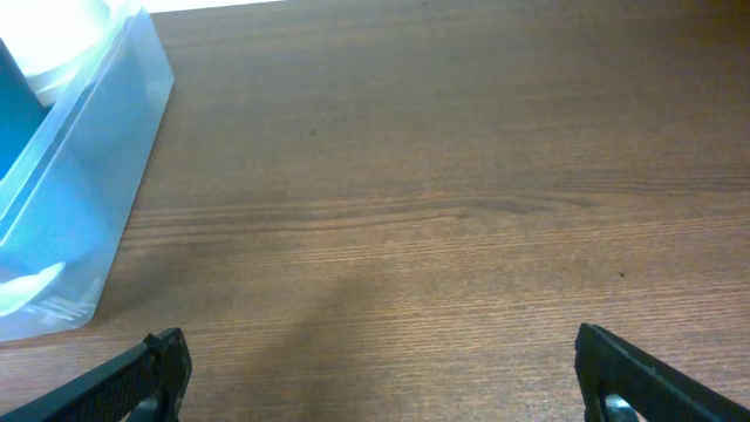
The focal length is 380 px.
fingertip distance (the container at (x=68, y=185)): 8.9in
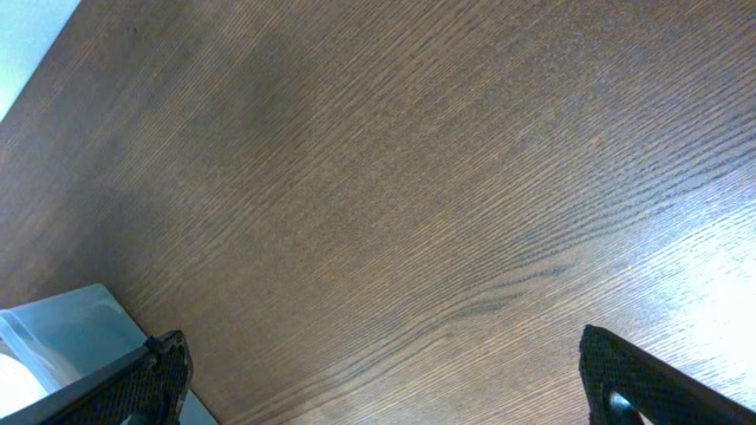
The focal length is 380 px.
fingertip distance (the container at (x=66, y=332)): 14.2in
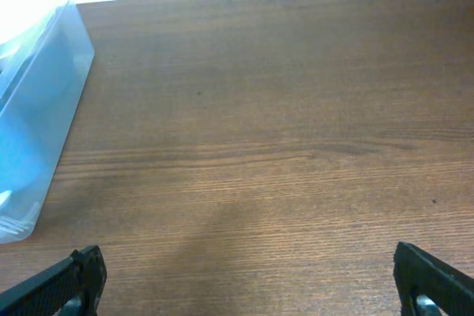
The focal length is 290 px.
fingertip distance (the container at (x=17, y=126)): 9.0in
